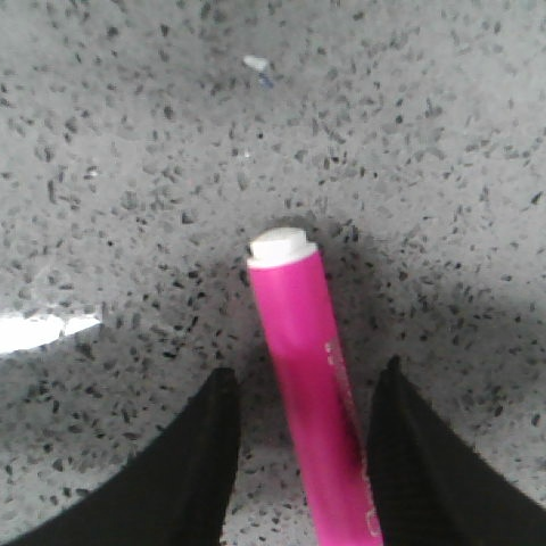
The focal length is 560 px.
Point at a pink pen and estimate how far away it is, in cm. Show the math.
Location: (284, 264)
Opposite edges: (283, 397), (349, 382)
Span in pixels = sqrt((349 - 283)^2 + (397 - 382)^2) = 68 px
Real span: about 1.4 cm
Distance = focal length * real span / span in pixels = 560 * 1.4 / 68 = 11.5 cm
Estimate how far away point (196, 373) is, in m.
0.129
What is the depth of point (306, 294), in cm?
11.4
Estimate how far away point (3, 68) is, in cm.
11.7
